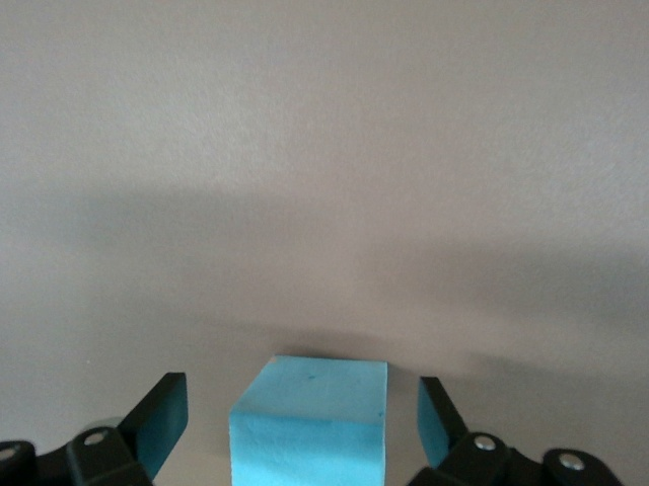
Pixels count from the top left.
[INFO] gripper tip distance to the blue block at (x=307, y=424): 0.6 inches
